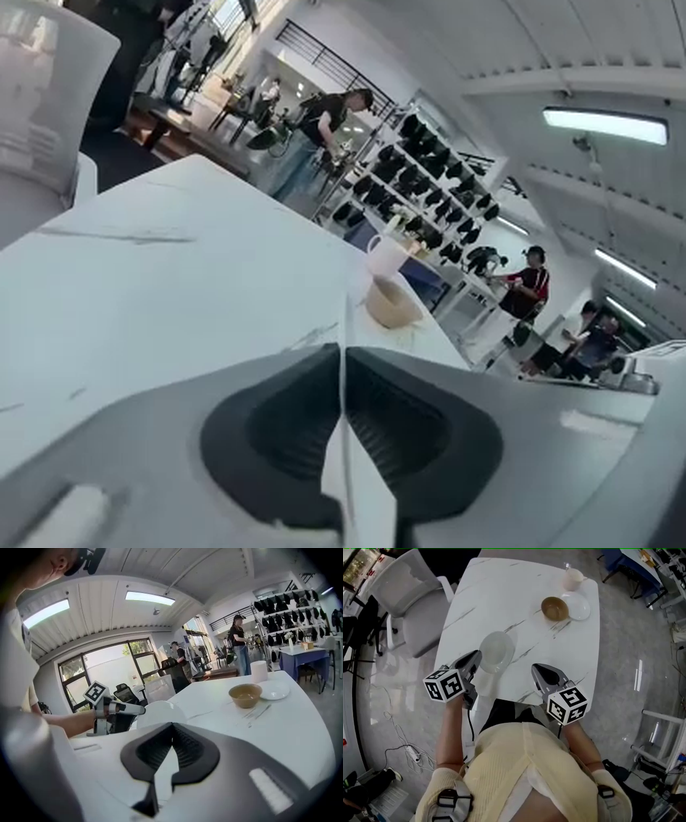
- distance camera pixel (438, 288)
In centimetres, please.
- 211 cm
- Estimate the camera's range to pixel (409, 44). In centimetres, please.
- 223 cm
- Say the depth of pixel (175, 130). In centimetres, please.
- 85 cm
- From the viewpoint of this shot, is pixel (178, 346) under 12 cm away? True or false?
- false
